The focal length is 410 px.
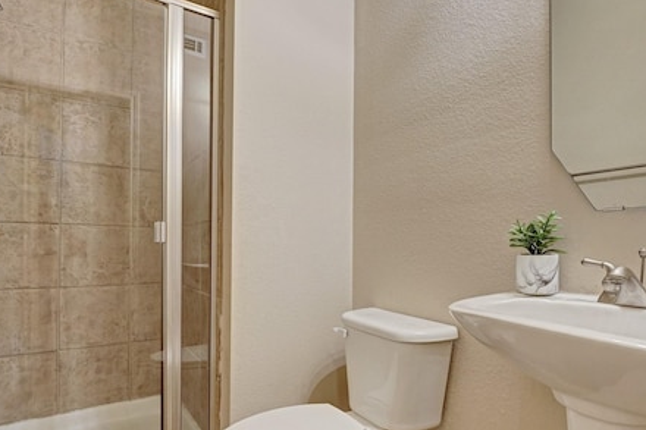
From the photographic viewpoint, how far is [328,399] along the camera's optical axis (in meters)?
1.69

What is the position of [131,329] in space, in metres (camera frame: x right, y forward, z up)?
(-0.89, 1.95, -0.55)

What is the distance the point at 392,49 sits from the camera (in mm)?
1646

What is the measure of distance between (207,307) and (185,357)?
0.22 m

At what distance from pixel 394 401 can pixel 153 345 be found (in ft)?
3.55

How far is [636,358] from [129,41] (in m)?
2.06

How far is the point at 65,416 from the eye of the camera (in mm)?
1930

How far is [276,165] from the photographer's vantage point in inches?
65.2

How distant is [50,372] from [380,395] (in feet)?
5.28

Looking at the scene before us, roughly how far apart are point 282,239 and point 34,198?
120 cm

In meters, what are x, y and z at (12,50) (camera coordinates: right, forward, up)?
(-1.31, 1.93, 0.69)

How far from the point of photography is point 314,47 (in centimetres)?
178

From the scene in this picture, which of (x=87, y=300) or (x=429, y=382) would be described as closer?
(x=429, y=382)

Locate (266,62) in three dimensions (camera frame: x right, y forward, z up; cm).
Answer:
(-21, 166, 58)

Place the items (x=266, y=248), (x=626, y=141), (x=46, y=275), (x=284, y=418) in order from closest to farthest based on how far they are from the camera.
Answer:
1. (x=626, y=141)
2. (x=284, y=418)
3. (x=266, y=248)
4. (x=46, y=275)

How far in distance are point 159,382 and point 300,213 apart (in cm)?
90

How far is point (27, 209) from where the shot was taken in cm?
196

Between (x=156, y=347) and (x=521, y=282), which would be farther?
(x=156, y=347)

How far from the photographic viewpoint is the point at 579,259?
0.98 m

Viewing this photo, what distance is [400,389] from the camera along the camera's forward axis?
1222mm

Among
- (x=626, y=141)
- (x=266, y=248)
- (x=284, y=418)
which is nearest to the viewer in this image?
(x=626, y=141)

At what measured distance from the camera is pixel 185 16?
68.8 inches

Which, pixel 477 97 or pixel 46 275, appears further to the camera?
pixel 46 275
